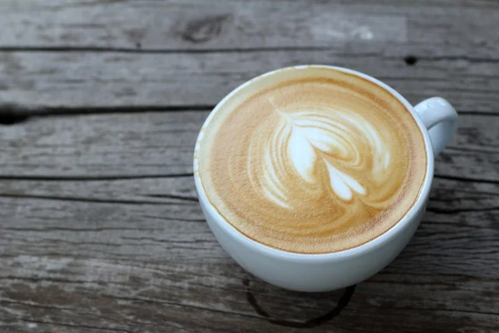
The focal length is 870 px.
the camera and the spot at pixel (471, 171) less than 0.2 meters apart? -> no
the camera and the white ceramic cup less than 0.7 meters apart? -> yes
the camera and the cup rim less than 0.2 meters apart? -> no
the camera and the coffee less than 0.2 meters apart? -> no
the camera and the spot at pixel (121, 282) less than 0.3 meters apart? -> no
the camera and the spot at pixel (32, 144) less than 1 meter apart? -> yes
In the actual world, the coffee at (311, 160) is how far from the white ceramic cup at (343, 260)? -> about 0.06 meters
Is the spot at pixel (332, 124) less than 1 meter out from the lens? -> yes
